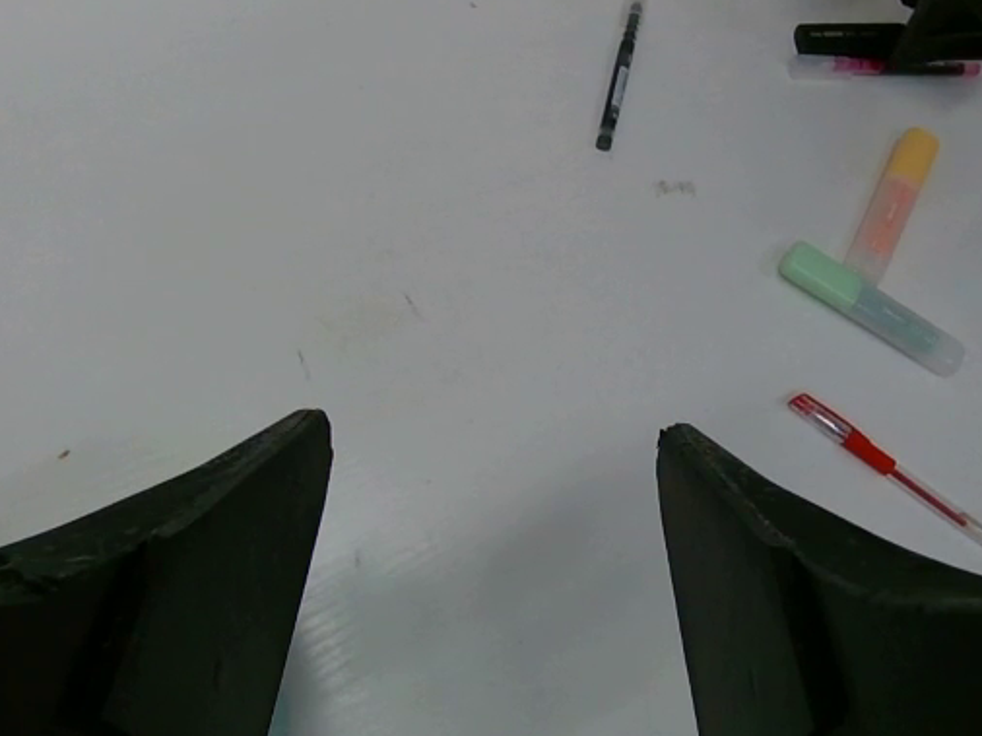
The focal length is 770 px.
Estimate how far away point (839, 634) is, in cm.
6.4
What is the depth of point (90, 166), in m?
0.408
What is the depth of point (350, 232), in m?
0.418
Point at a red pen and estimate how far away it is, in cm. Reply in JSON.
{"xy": [819, 414], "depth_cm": 42.0}
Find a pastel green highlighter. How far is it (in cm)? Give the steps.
Pixel: (819, 274)
Edge pixels: (787, 255), (959, 364)
Size in the image = √((959 − 787)² + (364 − 255)²) = 204 px
Actual size ≈ 11.9 cm
Depth = focal length × actual size / size in the image = 770 × 11.9 / 204 = 44.9 cm
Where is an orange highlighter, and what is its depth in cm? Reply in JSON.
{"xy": [915, 152], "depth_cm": 47.8}
